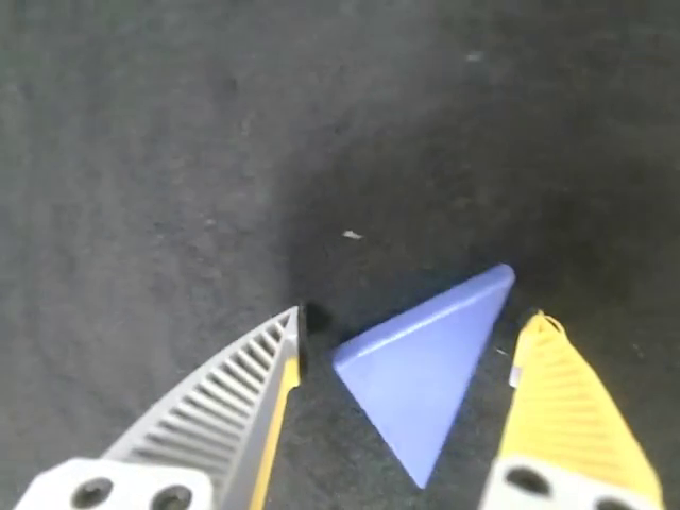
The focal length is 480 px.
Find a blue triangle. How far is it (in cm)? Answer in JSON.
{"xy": [419, 373], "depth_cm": 11.9}
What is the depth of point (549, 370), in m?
0.102
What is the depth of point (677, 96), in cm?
10.0
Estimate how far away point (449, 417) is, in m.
0.123
